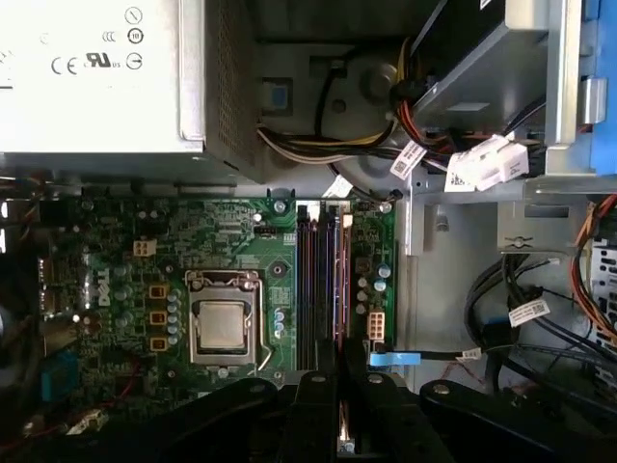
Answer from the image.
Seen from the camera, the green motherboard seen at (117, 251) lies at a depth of 26.2 cm.
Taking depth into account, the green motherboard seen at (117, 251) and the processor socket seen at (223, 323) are 8.9 cm apart.
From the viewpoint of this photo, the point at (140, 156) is 12.5 cm away.
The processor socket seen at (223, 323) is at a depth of 26.1 cm.
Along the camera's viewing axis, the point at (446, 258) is 28.1 cm out.
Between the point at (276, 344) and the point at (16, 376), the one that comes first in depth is the point at (16, 376).
